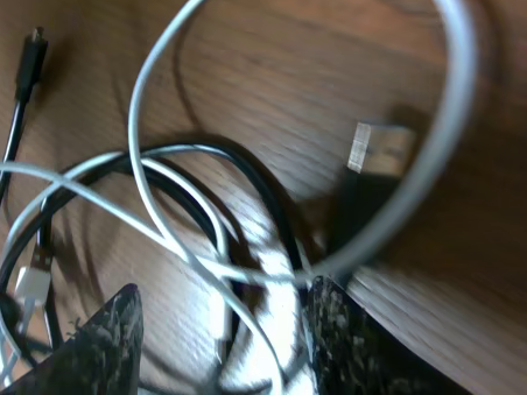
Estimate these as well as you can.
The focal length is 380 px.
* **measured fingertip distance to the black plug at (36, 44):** 0.13m
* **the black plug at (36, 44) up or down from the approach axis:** up
